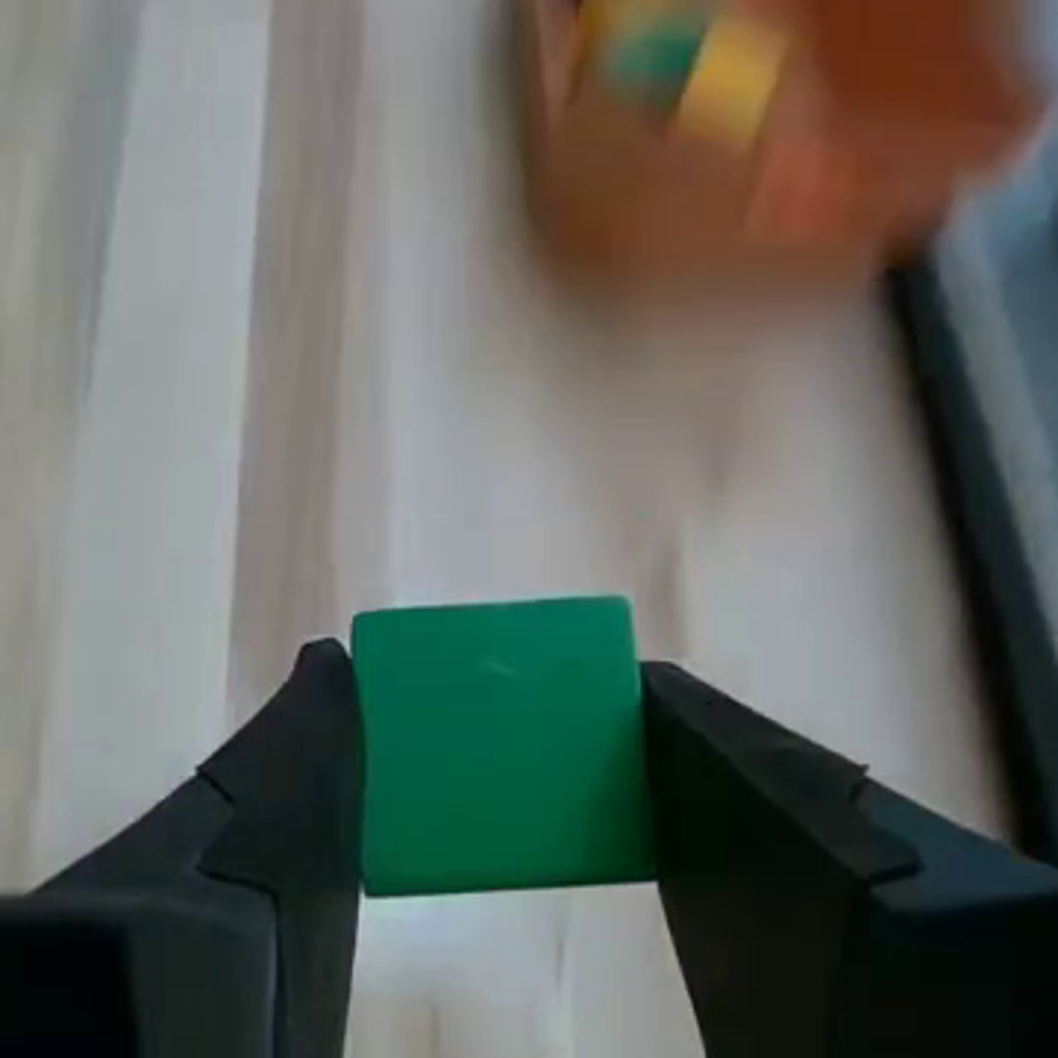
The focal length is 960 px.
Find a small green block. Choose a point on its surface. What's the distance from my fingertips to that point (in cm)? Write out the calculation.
Where the fingertips would meet: pixel (508, 698), depth ≈ 10.9 cm
Small green block: pixel (501, 686), depth ≈ 9.6 cm
Ahead = object depth - fingertip depth = 9.6 - 10.9 = -1.3 cm
Right of the fingertips ≈ -0.2 cm
Down from the fingertips ≈ -0.3 cm
Distance = √(ahead² + right² + down²) = √((-1.3)² + (-0.2)² + (-0.3)²) = 1.3 cm
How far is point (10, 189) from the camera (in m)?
0.29
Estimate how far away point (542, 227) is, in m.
0.33
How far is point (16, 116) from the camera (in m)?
0.30
